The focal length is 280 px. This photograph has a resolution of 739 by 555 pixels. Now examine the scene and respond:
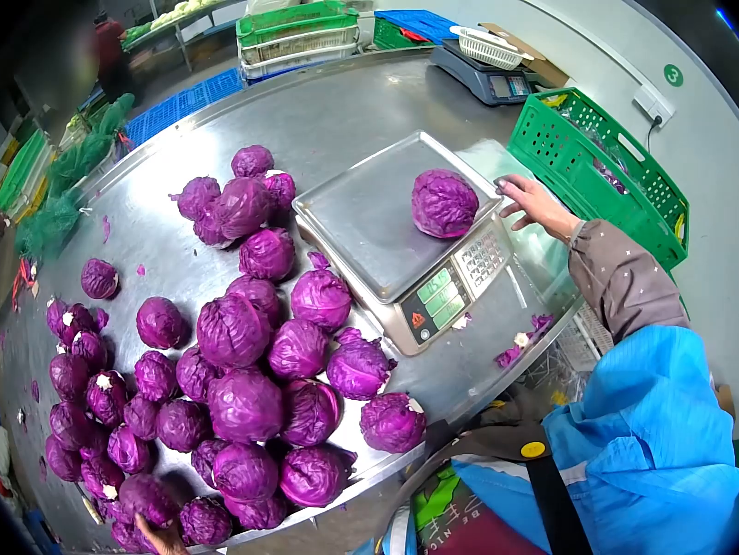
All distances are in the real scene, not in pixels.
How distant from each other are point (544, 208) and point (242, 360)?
0.452m

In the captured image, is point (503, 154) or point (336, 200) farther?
point (503, 154)

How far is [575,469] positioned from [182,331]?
0.646m

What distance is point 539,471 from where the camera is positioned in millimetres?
164

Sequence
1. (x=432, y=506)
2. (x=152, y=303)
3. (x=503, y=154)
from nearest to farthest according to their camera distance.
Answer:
1. (x=432, y=506)
2. (x=152, y=303)
3. (x=503, y=154)

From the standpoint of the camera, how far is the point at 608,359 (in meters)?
0.208

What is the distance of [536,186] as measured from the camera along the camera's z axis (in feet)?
1.131

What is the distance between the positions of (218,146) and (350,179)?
1.546 feet

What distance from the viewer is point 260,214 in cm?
44.5

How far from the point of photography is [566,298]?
1.889 ft

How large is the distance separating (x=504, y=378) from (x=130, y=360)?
798 millimetres

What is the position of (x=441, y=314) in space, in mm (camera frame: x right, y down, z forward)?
(129, 67, 497)

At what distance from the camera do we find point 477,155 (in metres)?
0.710

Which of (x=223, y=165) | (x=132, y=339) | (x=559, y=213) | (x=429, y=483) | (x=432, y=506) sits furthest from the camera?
(x=223, y=165)

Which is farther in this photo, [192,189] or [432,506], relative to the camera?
[192,189]

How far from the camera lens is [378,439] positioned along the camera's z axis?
36.8cm

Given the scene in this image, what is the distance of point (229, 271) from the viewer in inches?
21.46

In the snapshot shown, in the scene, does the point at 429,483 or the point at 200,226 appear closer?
the point at 429,483

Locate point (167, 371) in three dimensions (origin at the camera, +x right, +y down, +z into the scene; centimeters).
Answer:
(-37.0, 16.8, 39.8)

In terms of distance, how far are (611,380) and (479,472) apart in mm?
154

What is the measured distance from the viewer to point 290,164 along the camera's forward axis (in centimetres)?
64.7

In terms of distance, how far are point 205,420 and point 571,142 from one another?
1.019 metres

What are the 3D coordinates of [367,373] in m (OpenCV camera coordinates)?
(-0.003, 0.143, 0.407)
